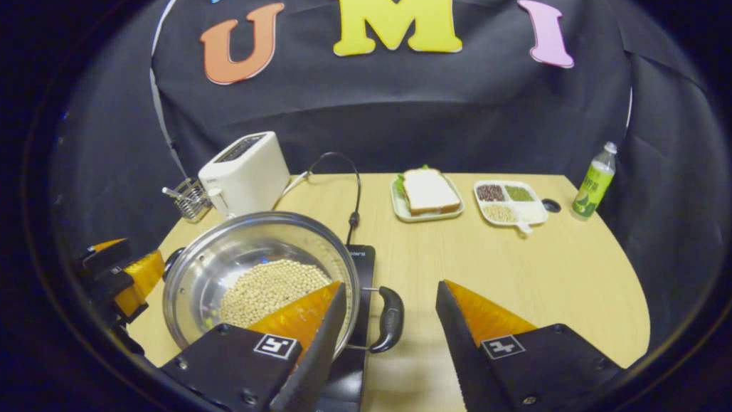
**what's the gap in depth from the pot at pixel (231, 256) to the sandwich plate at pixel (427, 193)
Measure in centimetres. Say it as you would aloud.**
Twenty centimetres

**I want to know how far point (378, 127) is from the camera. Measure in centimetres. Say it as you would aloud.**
Sixty-three centimetres

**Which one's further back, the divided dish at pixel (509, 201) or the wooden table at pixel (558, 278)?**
The divided dish

